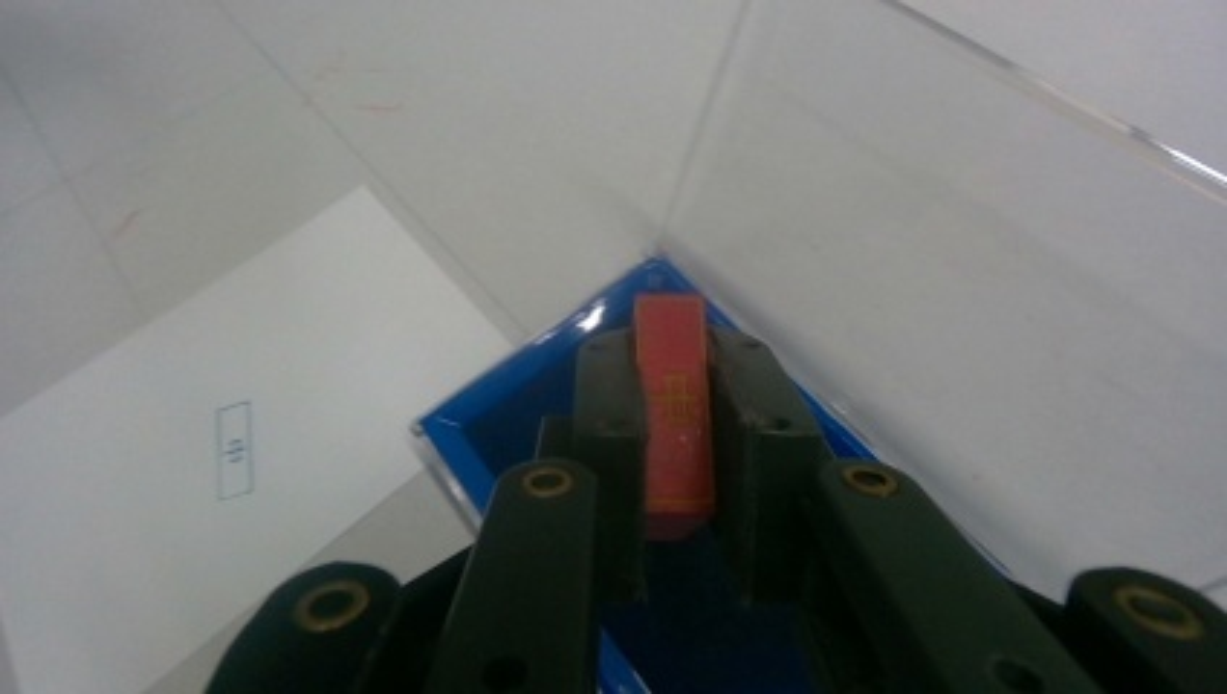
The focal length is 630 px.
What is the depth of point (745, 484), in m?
0.076
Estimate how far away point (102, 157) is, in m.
0.248
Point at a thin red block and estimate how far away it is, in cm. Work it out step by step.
Location: (675, 414)
Edges: (669, 295), (680, 537)
Size in the image = sqrt((680 - 669)^2 + (537 - 295)^2) = 242 px
Real size: about 3.9 cm
Distance = focal length * real size / size in the image = 630 * 3.9 / 242 = 10.2 cm
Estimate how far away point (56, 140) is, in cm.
25.5
